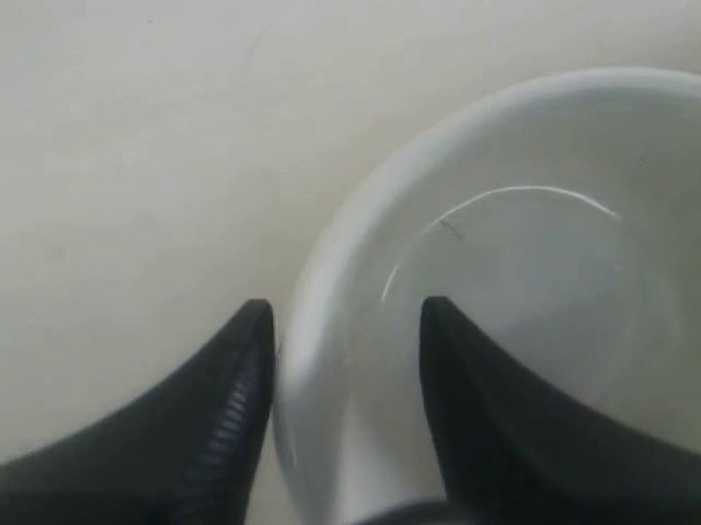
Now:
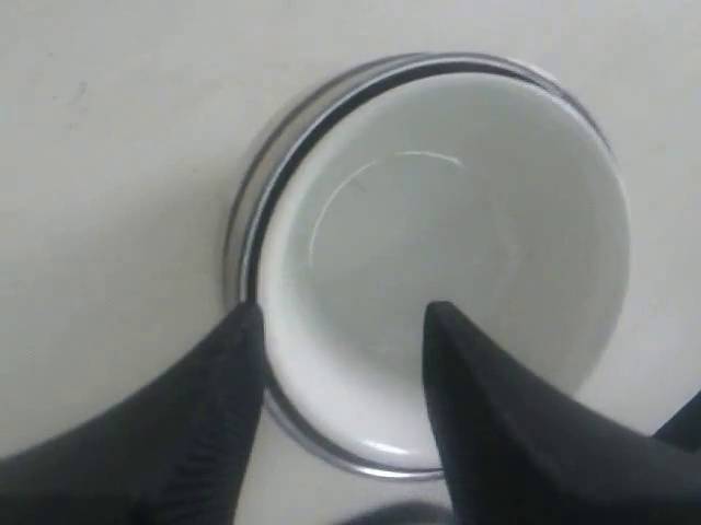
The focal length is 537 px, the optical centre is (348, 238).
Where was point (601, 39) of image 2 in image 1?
out of view
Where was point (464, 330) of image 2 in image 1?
on the gripper
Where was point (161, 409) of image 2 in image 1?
on the gripper
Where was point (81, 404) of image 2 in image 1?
[569, 273]
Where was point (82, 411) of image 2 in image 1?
[567, 283]
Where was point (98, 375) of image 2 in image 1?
[599, 242]
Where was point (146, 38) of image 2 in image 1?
out of view
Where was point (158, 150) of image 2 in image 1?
out of view
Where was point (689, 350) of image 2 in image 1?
out of view
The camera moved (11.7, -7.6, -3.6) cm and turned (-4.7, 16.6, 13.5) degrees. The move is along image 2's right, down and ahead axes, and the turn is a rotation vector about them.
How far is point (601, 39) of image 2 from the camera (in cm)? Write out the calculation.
Match in image 1: out of view, so can't triangulate
Depth ≈ 26.4 cm
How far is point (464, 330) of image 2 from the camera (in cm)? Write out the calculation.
Match in image 1: it moves with the camera, so can't triangulate
Depth ≈ 10.7 cm
